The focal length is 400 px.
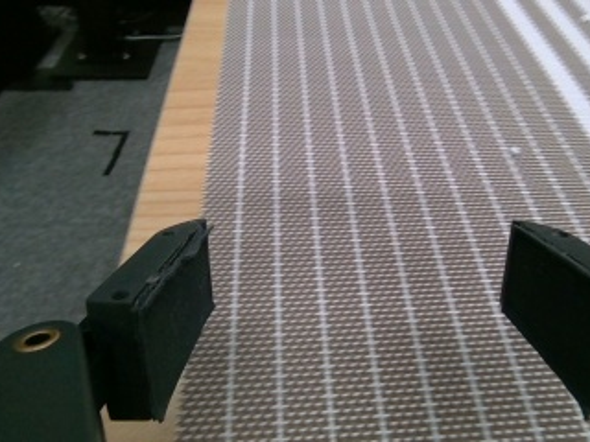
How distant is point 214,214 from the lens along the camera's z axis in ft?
0.455

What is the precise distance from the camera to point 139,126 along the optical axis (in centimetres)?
117.0

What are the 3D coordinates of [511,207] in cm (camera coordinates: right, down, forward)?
(7.6, -0.5, 13.5)

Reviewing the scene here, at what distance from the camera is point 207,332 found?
0.115m

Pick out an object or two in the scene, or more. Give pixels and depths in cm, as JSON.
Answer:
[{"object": "weave", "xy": [365, 229], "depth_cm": 13.3}]

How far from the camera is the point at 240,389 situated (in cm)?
10.6

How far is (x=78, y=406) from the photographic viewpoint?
2.00 inches

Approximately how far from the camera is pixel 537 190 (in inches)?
5.47

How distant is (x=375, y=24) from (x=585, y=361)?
187 mm

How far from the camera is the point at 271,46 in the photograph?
0.195 m

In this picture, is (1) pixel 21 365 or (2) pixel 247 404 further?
(2) pixel 247 404

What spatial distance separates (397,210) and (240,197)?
55 mm

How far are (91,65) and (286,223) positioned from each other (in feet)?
4.774

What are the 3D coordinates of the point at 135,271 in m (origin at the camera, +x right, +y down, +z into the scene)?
(-0.029, 0.009, 0.075)

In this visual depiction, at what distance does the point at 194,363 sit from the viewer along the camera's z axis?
110mm

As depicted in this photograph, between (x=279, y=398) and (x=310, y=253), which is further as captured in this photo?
(x=310, y=253)

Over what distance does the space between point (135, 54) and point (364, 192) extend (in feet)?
4.719

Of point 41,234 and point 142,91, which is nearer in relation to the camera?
point 41,234
